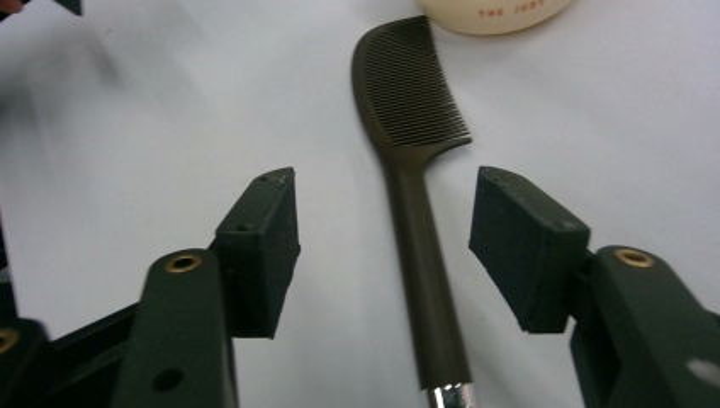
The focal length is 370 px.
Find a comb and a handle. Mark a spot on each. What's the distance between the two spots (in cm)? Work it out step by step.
Comb: at (416, 128), depth ~ 18.9 cm
Handle: at (440, 359), depth ~ 12.5 cm
Gap in the image plane ~ 9.2 cm
Depth gap = 18.9 - 12.5 = 6.4 cm
Straight-line distance = sqrt(gap in the image plane**2 + depth gap**2) = sqrt(9.2**2 + 6.4**2) = 11.2 cm
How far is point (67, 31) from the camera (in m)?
0.355
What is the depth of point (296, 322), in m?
0.166
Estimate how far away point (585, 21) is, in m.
0.198
